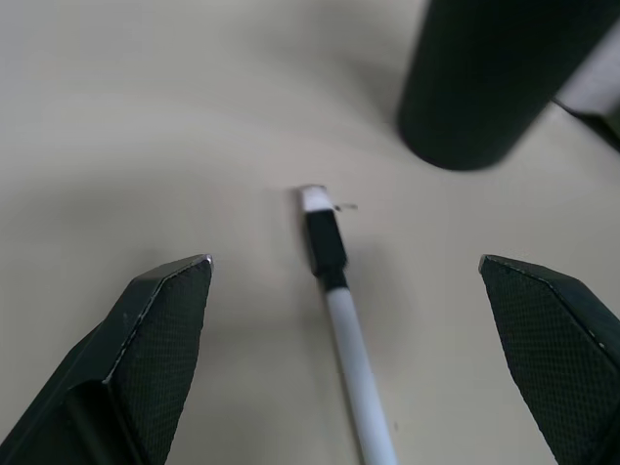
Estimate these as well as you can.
What is the depth value of the spot at (478, 157), in centimeters? Reply in plain English.

Around 17.4 cm.

Camera-to-spot at (438, 150) range, in centimeters? Reply in plain English.

I'd estimate 17.4 cm.

Between the spot at (596, 381) and the spot at (510, 278), which is further from where the shot was taken? Reply in plain English.

That's the spot at (510, 278).

Given the spot at (399, 147) and the spot at (179, 277), return the one closer to the camera. Reply in plain English.

The spot at (179, 277) is the nearer one.

How far away from the viewer does the spot at (539, 367) sit, in centimeters? Reply in plain English.

Its depth is about 7.6 cm.

